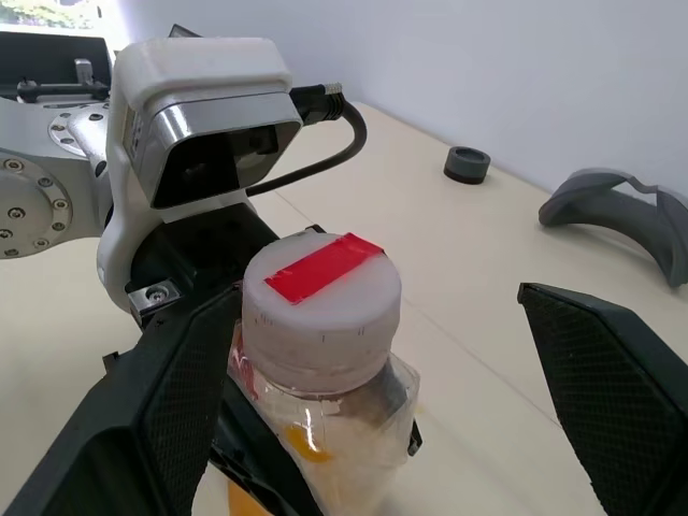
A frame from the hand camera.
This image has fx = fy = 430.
<question>The white cap near [319, 306] — depth, in centimeters?</question>
<answer>10.3 centimeters.</answer>
<question>i need the depth for the surface at [242, 415]
(in centimeters)</question>
<answer>11.9 centimeters.</answer>
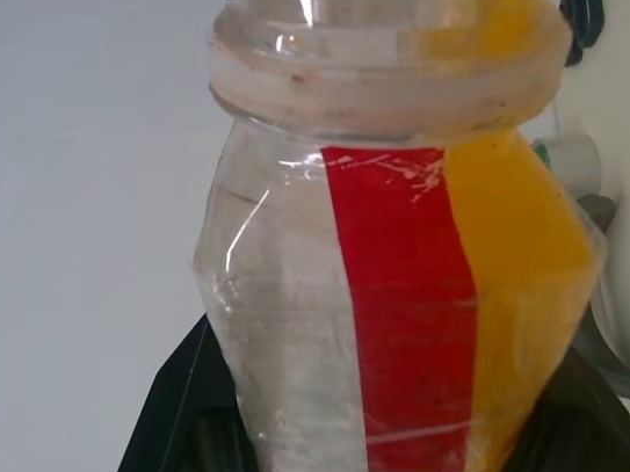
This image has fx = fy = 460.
<question>The surface at [357, 442] — depth, in centimeters?</question>
<answer>6.3 centimeters.</answer>
<question>i need the depth for the surface at [371, 454]
(in centimeters)</question>
<answer>6.3 centimeters.</answer>
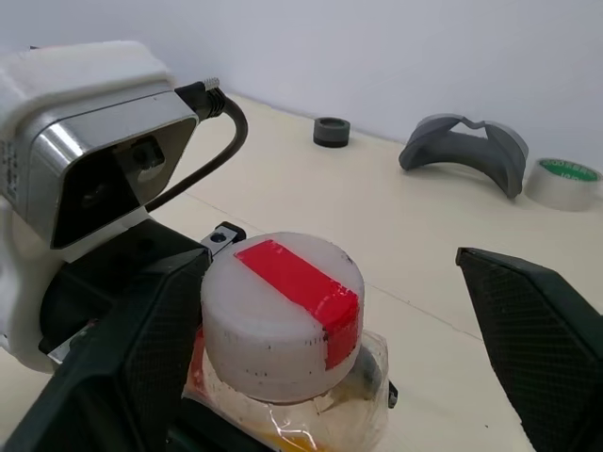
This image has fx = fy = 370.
<question>The bottle near [284, 377] — depth, in centimeters?</question>
<answer>9.0 centimeters.</answer>
<question>i need the depth for the surface at [143, 291]
(in centimeters)</question>
<answer>7.0 centimeters.</answer>
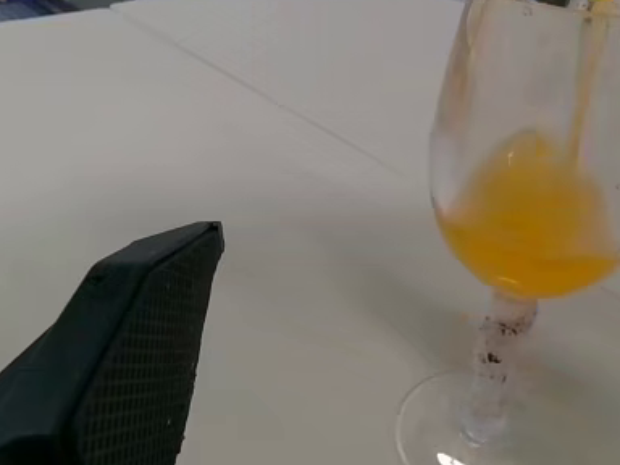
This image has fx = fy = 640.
<question>The surface at [386, 425] — depth, in centimeters?</question>
<answer>26.4 centimeters.</answer>
<question>i need the depth for the surface at [473, 454]
(in centimeters)</question>
<answer>24.8 centimeters.</answer>
